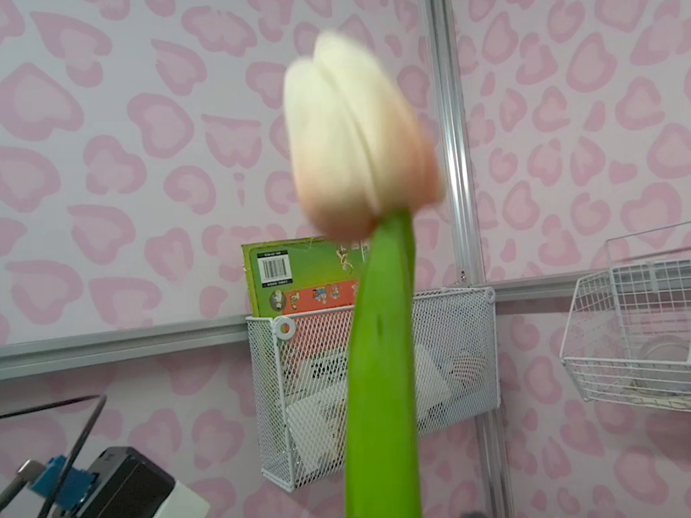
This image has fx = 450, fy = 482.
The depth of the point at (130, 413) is 20 in.
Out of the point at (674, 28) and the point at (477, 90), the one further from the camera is the point at (477, 90).
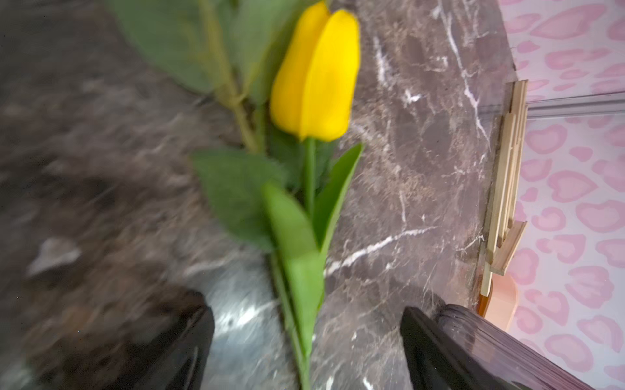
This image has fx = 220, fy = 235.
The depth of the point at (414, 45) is 7 in.
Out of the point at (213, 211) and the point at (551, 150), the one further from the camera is the point at (551, 150).
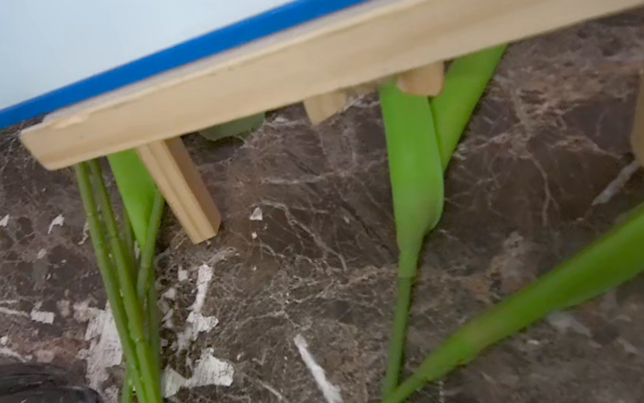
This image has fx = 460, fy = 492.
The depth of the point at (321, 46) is 5 in.
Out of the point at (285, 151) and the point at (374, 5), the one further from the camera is the point at (285, 151).
